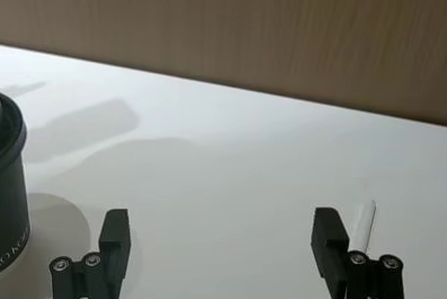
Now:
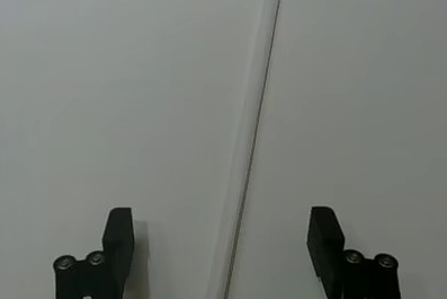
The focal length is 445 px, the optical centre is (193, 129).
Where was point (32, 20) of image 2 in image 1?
[181, 190]
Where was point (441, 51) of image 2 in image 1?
out of view
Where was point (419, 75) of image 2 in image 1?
out of view
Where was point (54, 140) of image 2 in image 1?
[189, 291]
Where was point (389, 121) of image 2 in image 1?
out of view
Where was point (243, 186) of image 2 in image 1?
out of view
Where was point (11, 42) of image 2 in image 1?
[164, 204]
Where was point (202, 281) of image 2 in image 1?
out of view
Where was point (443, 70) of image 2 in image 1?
out of view
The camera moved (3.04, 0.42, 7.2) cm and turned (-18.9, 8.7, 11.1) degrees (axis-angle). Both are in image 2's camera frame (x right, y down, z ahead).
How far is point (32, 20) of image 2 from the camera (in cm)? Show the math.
Same point in image 1: (181, 190)
Lens distortion: small
Without the rotation = (181, 190) rotated by (18.9, -8.7, -11.1) degrees = (110, 50)
Disparity in x = 110 - 32 = 78 px
Pixels from centre = 110 - 193 = -83 px
Depth = (focal length * move right - pixels from centre * move ahead) / disparity = (445 * 3.04 - (-83) * 7.2) / 78 = (1352.8 - (-597.6)) / 78 = 1950.4 / 78 = 25.0 cm
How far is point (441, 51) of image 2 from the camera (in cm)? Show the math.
Same point in image 1: out of view, so can't triangulate
Estimated depth ~ 23.7 cm
